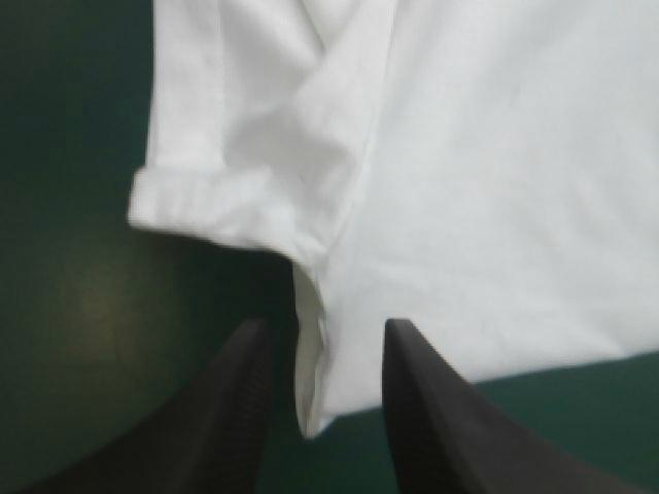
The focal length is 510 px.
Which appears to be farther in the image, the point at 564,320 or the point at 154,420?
the point at 564,320

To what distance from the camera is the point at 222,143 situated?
178 millimetres

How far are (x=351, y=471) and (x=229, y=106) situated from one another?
13.8cm

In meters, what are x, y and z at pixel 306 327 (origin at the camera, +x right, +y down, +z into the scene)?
(-0.007, 0.038, 0.180)

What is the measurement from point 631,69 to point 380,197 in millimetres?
99

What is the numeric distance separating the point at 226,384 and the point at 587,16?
0.172 meters

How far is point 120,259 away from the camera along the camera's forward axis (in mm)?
179

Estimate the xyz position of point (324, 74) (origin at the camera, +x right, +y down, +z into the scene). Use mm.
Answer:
(0, -49, 171)

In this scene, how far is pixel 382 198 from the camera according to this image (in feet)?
0.581

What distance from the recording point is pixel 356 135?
0.563 feet

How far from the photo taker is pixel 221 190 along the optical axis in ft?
0.572

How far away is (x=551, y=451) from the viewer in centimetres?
6.8

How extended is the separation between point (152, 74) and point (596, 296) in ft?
0.567

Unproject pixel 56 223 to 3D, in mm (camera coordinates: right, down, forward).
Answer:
(-93, 1, 177)

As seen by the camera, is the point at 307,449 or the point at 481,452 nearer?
the point at 481,452

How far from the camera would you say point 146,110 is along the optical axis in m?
0.175

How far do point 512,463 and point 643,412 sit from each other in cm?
16.1

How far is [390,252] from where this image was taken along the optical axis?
0.581 feet

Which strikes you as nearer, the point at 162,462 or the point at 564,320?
the point at 162,462

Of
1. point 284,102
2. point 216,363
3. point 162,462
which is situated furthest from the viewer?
point 284,102

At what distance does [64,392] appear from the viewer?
181mm

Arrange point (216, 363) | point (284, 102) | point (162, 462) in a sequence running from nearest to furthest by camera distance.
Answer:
1. point (162, 462)
2. point (216, 363)
3. point (284, 102)

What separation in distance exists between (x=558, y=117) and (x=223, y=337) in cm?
14.1
